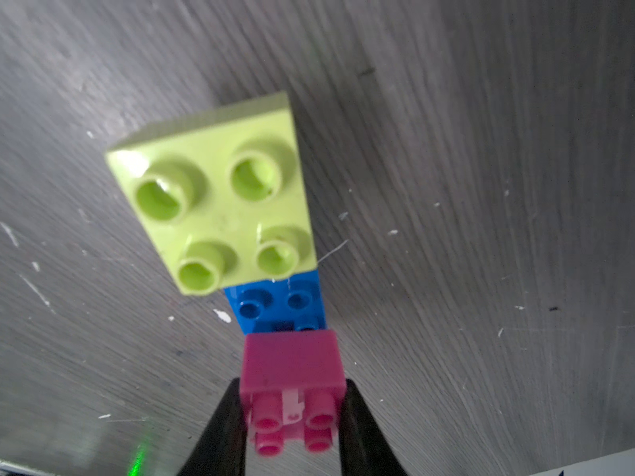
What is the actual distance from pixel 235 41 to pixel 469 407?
0.24 m

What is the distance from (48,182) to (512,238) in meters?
0.17

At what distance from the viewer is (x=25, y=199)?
8.0 centimetres

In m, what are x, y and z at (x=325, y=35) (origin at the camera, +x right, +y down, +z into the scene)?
(0.002, -0.049, 0.069)

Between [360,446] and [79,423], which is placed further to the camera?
[79,423]

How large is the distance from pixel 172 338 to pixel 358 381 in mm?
107

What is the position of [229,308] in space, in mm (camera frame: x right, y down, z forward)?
(-40, 29, 117)

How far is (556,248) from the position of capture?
0.12 metres

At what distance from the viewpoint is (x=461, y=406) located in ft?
0.63

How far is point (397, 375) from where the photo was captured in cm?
16.1

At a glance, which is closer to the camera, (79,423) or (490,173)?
(490,173)

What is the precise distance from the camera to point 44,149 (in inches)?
2.91

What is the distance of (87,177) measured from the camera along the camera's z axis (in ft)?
0.26

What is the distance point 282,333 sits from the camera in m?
0.09

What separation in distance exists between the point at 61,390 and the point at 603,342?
0.30 m

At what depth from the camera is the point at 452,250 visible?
114 millimetres

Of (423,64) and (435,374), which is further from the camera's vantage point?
(435,374)

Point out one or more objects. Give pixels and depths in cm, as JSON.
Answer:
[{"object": "matt grey wood-grain table", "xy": [509, 164], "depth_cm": 9.6}, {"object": "pale yellow-green brick", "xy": [218, 193], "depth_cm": 4.8}, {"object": "pink brick", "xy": [290, 362], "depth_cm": 8.5}, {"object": "longer blue brick", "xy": [278, 304], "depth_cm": 8.8}]
